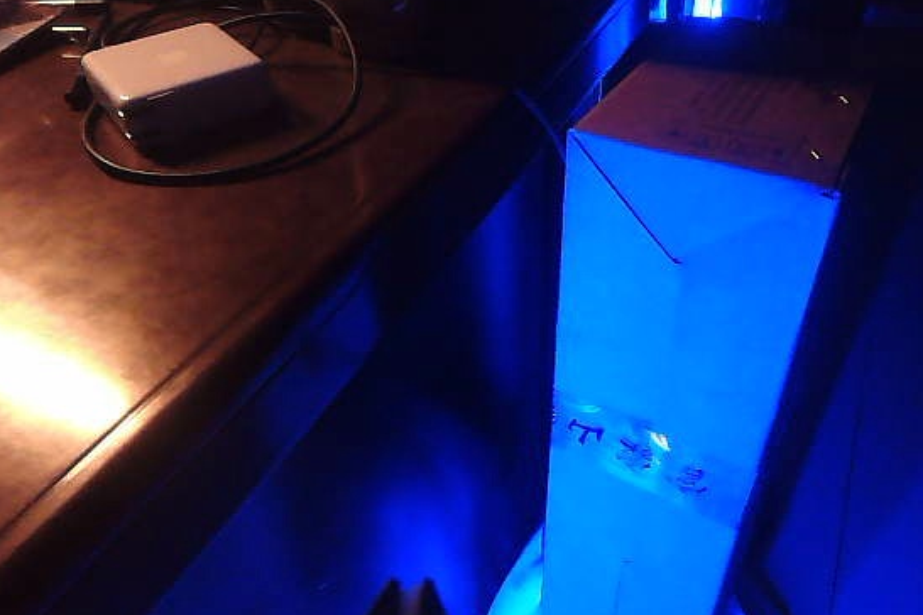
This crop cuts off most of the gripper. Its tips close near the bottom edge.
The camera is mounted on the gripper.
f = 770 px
Q1. Out of the tall box at x=692, y=365 and the power adapter at x=171, y=75, which is closer to the end effector? Reply in plain English.
A1. The tall box, it's closer.

